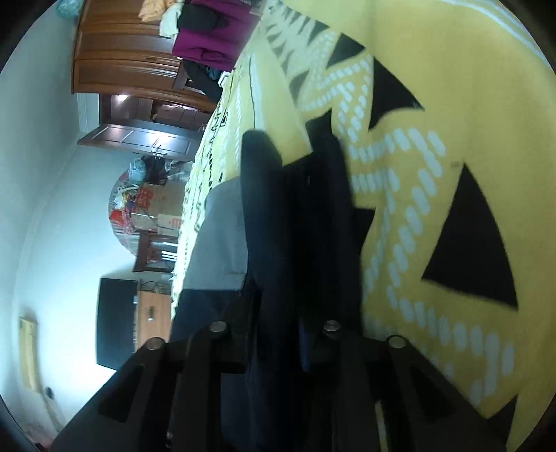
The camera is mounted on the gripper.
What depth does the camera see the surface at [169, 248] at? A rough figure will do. 1.9 metres
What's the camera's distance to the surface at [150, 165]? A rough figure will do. 2.0 metres
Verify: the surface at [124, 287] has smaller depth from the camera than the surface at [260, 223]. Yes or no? No
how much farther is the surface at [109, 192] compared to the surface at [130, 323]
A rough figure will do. 0.5 metres
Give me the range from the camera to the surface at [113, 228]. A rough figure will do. 1.8 metres
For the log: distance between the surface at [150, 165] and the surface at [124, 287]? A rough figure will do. 1.3 metres
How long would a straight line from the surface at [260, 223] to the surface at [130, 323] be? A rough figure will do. 2.0 metres
